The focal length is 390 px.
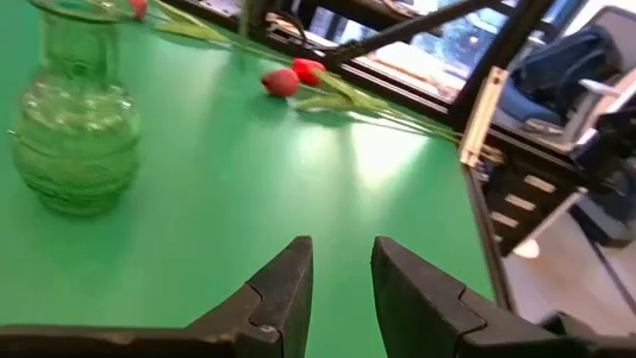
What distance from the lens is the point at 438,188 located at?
480 mm

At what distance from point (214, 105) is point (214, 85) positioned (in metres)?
0.05

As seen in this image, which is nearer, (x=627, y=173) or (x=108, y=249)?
(x=108, y=249)

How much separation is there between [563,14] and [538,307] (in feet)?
8.28

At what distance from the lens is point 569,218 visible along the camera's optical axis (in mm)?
2746

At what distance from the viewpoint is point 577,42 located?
2.39 meters

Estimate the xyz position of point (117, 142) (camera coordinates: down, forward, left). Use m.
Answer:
(-0.022, 0.226, 0.121)

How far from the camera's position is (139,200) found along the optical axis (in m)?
0.28

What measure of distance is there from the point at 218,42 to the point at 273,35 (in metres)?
0.10

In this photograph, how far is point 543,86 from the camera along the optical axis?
248.9cm

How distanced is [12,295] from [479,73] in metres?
0.63

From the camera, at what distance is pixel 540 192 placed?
681mm

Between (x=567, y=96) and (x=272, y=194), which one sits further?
(x=567, y=96)

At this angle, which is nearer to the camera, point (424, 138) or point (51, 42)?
point (51, 42)

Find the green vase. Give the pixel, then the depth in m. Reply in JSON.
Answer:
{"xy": [73, 99], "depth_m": 0.206}

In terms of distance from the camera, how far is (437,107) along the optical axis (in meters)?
0.66

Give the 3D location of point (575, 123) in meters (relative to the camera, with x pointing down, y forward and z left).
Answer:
(-0.326, 2.333, -1.508)

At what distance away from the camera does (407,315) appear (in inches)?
2.96
